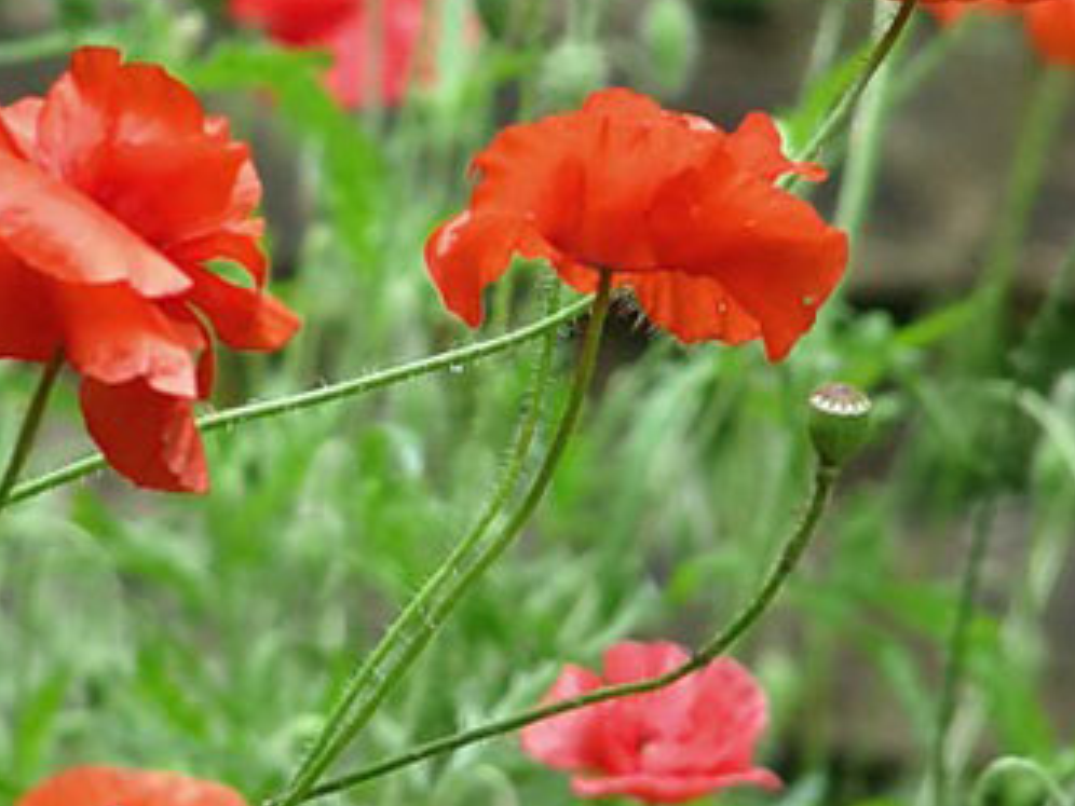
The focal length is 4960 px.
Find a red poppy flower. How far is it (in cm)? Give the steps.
Pixel: (649, 221)
Edges: (474, 192), (843, 250)
Apparent size = sqrt((843 - 474)^2 + (250 - 192)^2) = 374 px
Actual size ≈ 6.4 cm
Distance from the camera = focal length * actual size / apparent size = 4960 * 6.4 / 374 = 84.9 cm
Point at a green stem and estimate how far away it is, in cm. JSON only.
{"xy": [260, 415], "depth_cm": 86.2}
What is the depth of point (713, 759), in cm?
111.9
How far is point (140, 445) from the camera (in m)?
0.822
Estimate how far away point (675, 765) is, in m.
1.115
